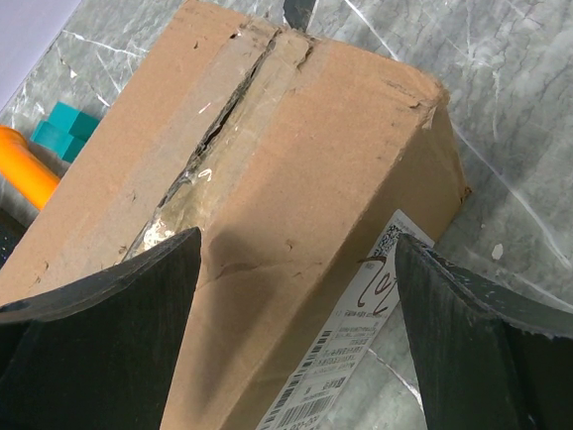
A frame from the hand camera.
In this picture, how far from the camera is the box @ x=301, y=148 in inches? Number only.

5.8

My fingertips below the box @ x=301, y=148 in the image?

yes

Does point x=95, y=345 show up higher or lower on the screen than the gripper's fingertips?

lower

